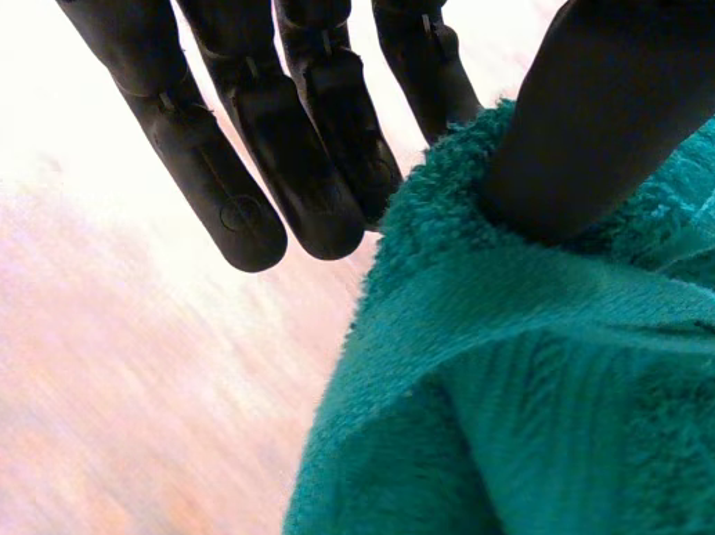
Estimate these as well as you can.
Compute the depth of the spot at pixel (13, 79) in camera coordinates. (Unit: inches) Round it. 23
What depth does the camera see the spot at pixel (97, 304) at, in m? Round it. 0.52
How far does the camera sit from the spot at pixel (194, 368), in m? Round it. 0.52
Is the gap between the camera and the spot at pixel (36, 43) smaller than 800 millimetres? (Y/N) Y
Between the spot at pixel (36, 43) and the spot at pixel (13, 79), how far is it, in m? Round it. 0.05
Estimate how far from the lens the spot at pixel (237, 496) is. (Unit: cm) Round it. 49
